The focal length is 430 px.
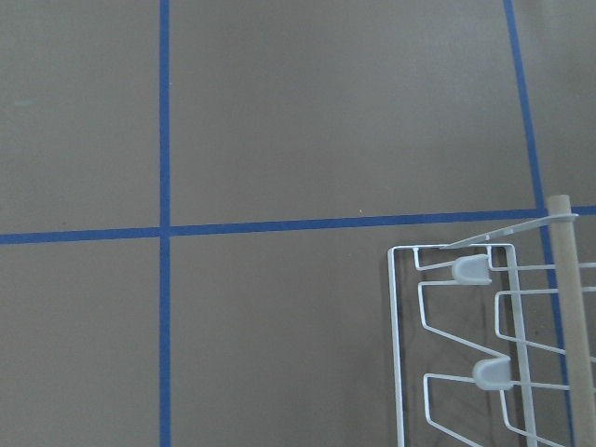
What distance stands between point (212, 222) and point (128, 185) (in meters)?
0.091

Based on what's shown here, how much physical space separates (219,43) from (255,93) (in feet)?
0.227

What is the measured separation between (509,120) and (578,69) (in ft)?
0.405

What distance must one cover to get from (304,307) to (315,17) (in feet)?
1.070

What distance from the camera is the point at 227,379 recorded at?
0.415 meters

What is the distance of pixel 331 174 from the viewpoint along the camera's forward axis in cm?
46.4

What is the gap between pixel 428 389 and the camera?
438 mm

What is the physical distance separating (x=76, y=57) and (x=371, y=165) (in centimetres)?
32.9

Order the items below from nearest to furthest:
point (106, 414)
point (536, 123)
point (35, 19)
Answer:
1. point (106, 414)
2. point (35, 19)
3. point (536, 123)

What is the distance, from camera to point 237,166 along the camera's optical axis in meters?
0.451

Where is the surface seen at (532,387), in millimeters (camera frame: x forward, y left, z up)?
(454, -247, -171)

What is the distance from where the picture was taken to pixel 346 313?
44.1cm

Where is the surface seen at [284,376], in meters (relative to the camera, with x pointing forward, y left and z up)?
(0.423, 0.013, -0.148)

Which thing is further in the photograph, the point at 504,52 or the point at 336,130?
the point at 504,52

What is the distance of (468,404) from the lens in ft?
1.445

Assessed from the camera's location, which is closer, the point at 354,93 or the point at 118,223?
the point at 118,223

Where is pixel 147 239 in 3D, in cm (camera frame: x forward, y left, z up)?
(42.7, 14.8, -1.4)

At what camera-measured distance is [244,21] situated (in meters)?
0.480

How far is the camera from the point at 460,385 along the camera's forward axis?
0.443 metres

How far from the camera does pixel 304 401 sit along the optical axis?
1.381 ft

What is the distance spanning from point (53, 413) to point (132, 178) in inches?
9.01

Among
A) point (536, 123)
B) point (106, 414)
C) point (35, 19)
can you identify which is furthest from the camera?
point (536, 123)

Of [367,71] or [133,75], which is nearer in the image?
[133,75]
